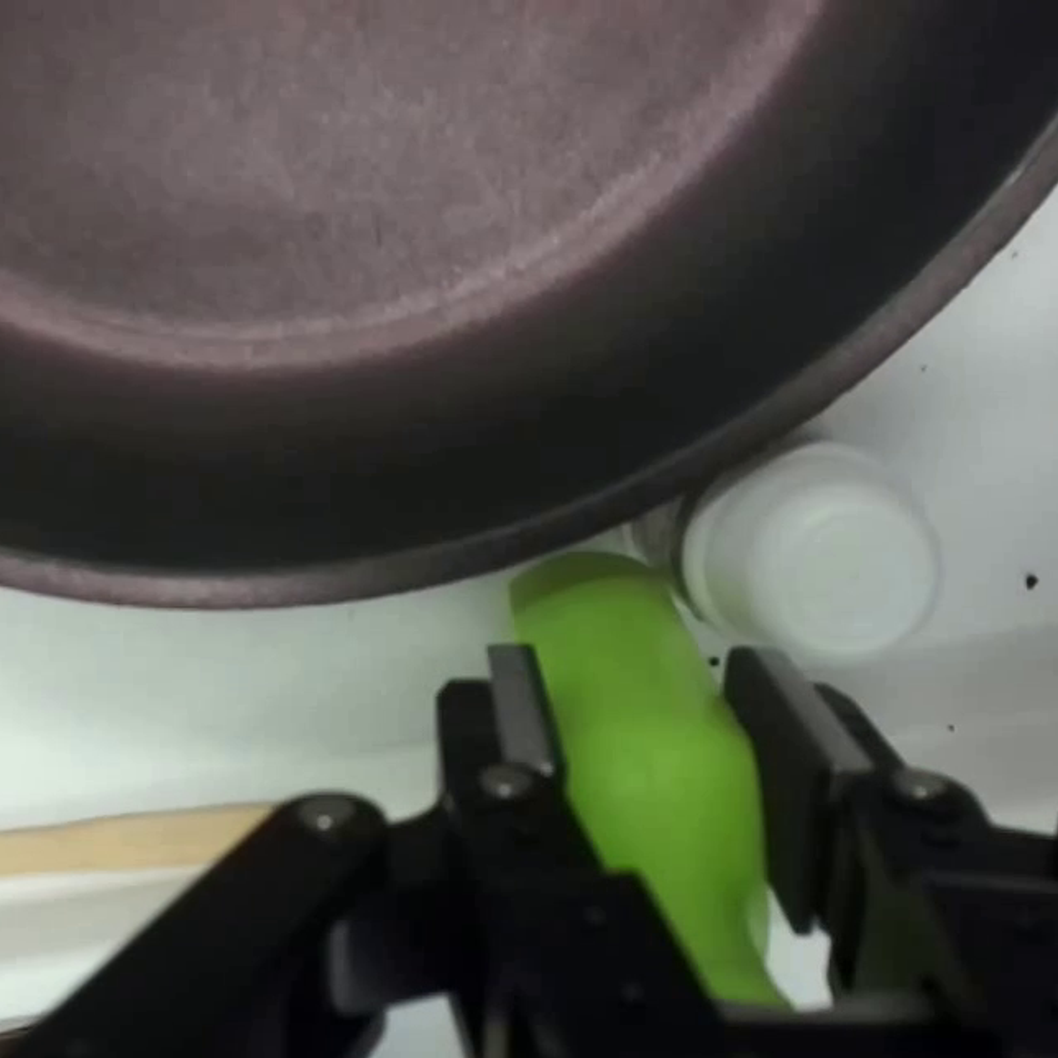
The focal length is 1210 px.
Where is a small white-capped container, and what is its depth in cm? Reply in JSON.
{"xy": [799, 552], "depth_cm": 18.1}
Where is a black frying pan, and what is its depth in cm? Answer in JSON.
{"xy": [165, 301], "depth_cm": 23.8}
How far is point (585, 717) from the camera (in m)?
0.156
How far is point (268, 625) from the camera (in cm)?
25.5
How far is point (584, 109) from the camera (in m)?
0.228
